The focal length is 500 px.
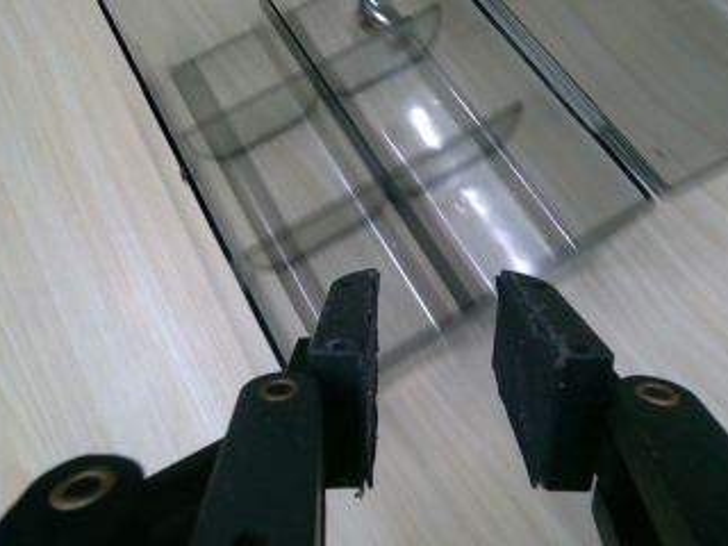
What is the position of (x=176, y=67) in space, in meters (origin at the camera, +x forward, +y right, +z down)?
(0.239, -0.089, -0.098)

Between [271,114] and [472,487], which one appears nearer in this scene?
[472,487]

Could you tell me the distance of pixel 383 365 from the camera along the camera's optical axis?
18.5 cm

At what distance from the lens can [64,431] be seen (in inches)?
7.51

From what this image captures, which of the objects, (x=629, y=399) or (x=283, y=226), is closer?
(x=629, y=399)

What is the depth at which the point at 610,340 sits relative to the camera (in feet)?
0.590

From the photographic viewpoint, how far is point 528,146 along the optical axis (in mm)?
207

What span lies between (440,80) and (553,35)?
59 millimetres

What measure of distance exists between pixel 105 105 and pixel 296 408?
0.228 meters

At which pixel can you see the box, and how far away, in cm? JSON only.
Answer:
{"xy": [385, 146], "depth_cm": 21.4}

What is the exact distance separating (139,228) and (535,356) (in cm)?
18.8

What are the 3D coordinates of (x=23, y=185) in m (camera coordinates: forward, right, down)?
(0.228, -0.152, -0.039)

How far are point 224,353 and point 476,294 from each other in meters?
0.100

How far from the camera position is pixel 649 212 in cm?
19.4

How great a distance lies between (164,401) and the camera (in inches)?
7.51

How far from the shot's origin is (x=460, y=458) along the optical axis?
0.173 m

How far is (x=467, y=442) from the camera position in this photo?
0.174 meters
